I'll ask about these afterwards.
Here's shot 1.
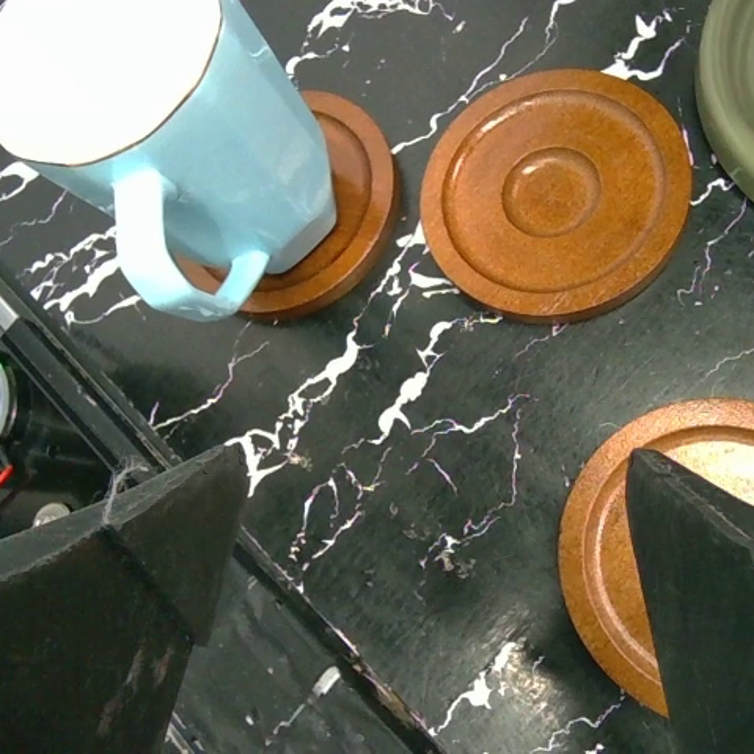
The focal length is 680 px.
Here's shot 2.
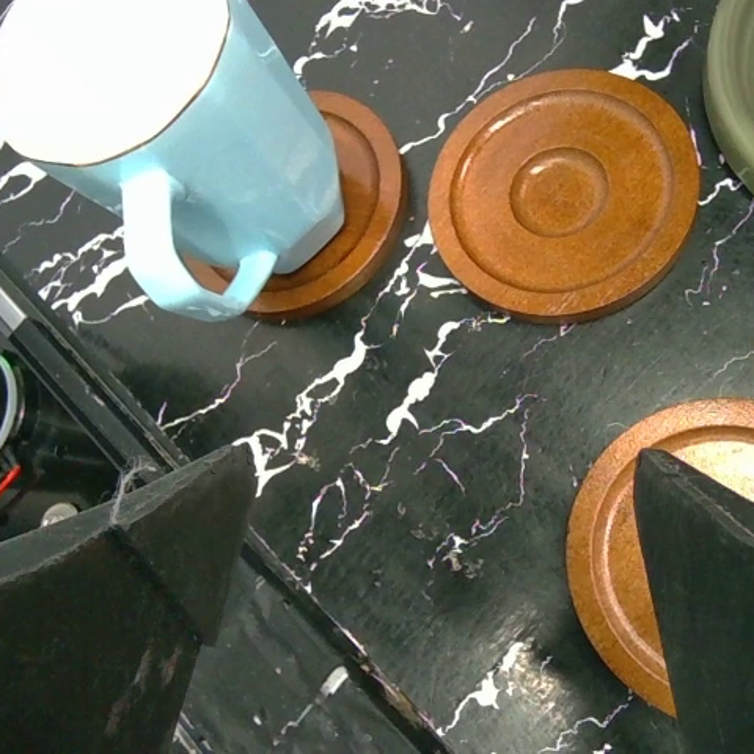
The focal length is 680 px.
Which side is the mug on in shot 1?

left

